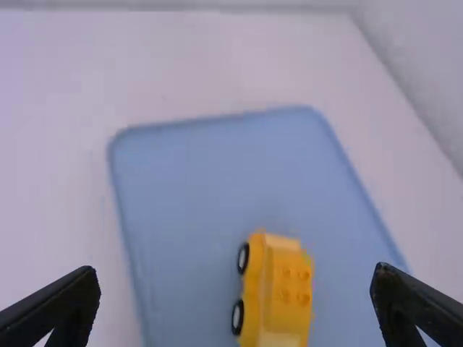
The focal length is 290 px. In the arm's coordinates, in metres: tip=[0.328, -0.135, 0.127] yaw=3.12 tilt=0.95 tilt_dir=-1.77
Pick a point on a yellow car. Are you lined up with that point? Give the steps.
Yellow car: at (272, 312)
Going straight down, the gripper lands at: (187, 306)
Gap right in the picture ≈ 0.054 m
Gap up in the picture ≈ -0.007 m
Picture right, in the arm's axes = (cos(yaw), sin(yaw)) = (cos(3.12), sin(3.12)) = (-1.000, 0.022)
Picture up, in the arm's axes = (-sin(yaw), cos(yaw)) = (-0.022, -1.000)
Move = gap right · picture right + gap up · picture up = 0.054 · (-1.000, 0.022) + (-0.007) · (-0.022, -1.000) = (-0.054, 0.008) m
Target = tip + move = (0.328, -0.135) + (-0.054, 0.008) = (0.274, -0.127) m
Distance to move = √((-0.054)² + 0.008²) = 0.055 m
Lined up (within 0.02 m)? 0.055 ≥ 0.02, so no
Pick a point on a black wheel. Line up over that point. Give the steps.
Black wheel: at (243, 253)
Going straight down, the gripper lands at: (187, 306)
Gap right in the picture ≈ 0.045 m
Gap up in the picture ≈ 0.043 m
Picture right, in the arm's axes = (cos(yaw), sin(yaw)) = (cos(3.12), sin(3.12)) = (-1.000, 0.022)
Picture up, in the arm's axes = (-sin(yaw), cos(yaw)) = (-0.022, -1.000)
Move = gap right · picture right + gap up · picture up = 0.045 · (-1.000, 0.022) + 0.043 · (-0.022, -1.000) = (-0.046, -0.042) m
Target = tip + move = (0.328, -0.135) + (-0.046, -0.042) = (0.282, -0.177) m
Distance to move = √((-0.046)² + (-0.042)²) = 0.062 m
Already lined up (within 0.02 m)? 0.062 ≥ 0.02, so no
